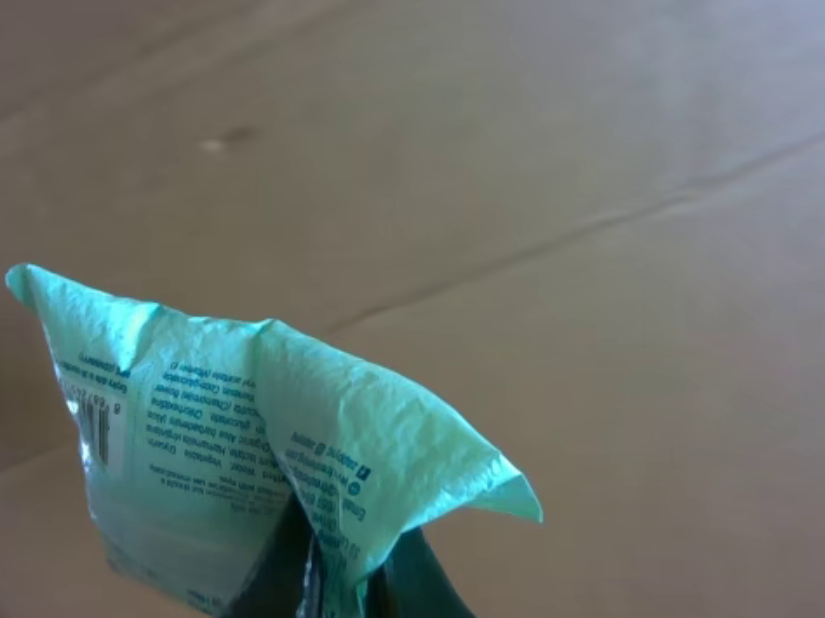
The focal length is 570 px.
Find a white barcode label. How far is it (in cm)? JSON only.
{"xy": [98, 408], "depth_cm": 10.1}
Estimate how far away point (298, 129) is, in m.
0.243
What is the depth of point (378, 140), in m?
0.246
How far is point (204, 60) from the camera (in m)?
0.234
